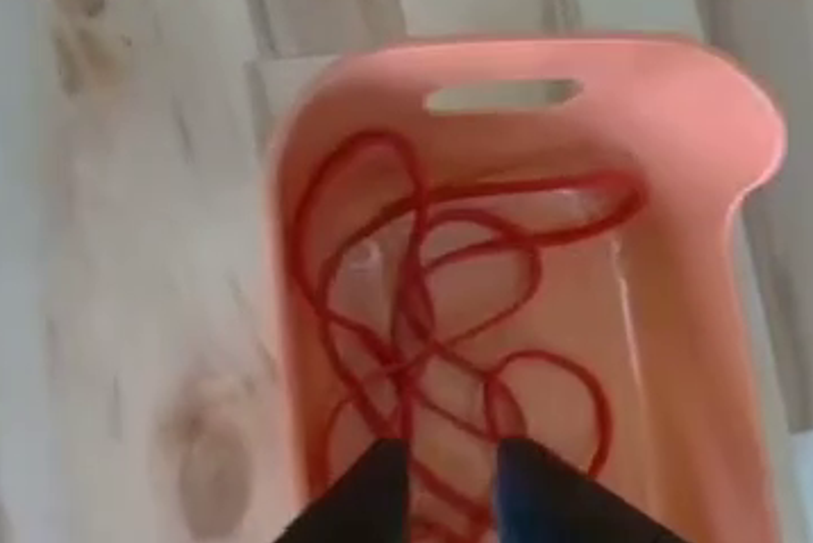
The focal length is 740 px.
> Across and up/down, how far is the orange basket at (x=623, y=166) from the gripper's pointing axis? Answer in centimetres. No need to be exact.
4 right and 4 up
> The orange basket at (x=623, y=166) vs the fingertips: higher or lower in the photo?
higher
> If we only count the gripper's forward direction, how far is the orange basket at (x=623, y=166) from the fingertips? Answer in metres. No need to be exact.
0.08
